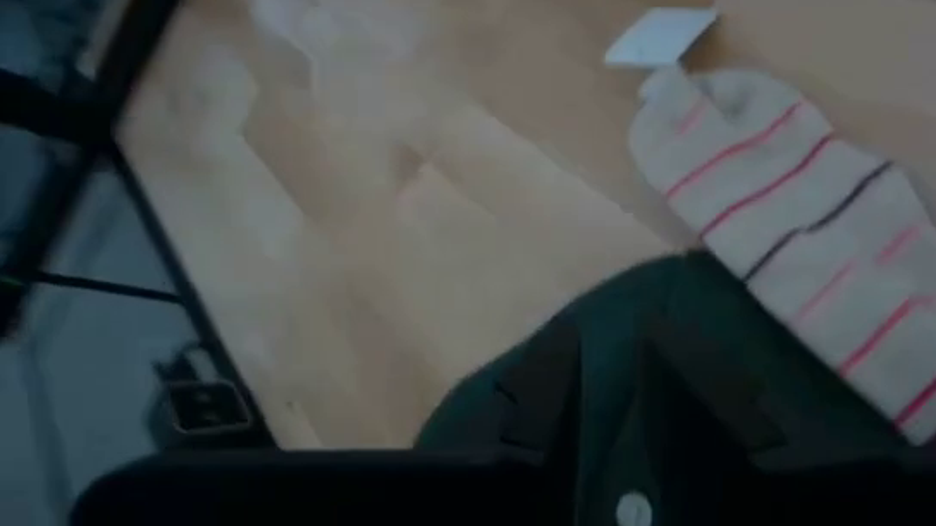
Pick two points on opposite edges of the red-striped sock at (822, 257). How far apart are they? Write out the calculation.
True size ~ 6.9 cm
Edges: (769, 311), (905, 175)
Apparent size = sqrt((905 - 769)**2 + (311 - 175)**2) = 192 px
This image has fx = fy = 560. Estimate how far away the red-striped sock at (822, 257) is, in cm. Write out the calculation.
Distance from the camera = focal length * true size / apparent size = 560 * 6.9 / 192 = 20.1 cm
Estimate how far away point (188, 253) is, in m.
0.472
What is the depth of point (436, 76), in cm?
35.0
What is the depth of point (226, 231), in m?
0.448
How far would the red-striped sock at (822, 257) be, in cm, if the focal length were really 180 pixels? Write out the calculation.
Distance from the camera = focal length * true size / apparent size = 180 * 6.9 / 192 = 6.5 cm
